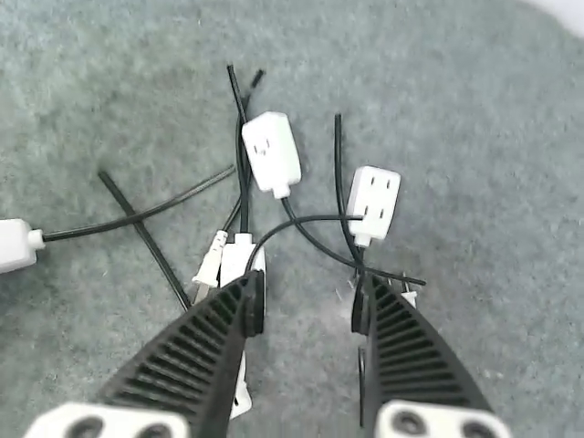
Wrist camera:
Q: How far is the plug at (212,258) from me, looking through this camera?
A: 10.7 inches
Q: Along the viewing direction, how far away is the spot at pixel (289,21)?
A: 12.9 inches
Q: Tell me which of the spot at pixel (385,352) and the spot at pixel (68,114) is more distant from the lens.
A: the spot at pixel (68,114)
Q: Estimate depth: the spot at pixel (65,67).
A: 11.3 inches
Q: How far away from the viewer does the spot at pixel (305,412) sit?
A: 11.0 inches
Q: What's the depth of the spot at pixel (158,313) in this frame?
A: 10.7 inches
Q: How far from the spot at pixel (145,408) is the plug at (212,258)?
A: 7.8 inches
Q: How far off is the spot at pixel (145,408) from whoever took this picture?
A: 3.0 inches
